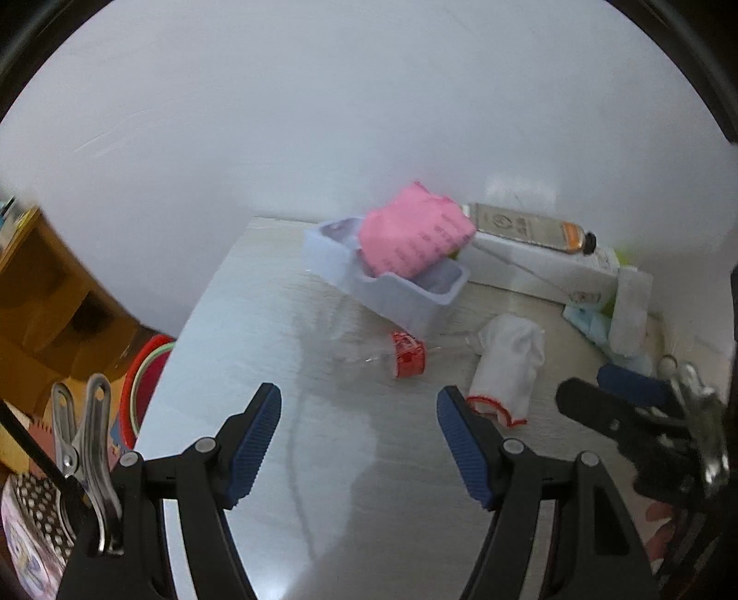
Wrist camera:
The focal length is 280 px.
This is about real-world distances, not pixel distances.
d(the spot at (x=127, y=206), the spot at (x=231, y=151)) = 26.0cm.
d(the spot at (x=217, y=134), the spot at (x=496, y=99)) = 23.6cm.
d(the spot at (x=169, y=242), the spot at (x=514, y=526)) = 50.1cm.
range to the spot at (x=496, y=99) = 13.1cm.
viewer distance to the spot at (x=217, y=134) = 20.0cm.
the spot at (x=169, y=242) depth value = 37.2cm.
camera range gap the spot at (x=127, y=206) over the spot at (x=514, y=526) = 26.8cm.
camera depth of the spot at (x=231, y=151) = 21.7cm.
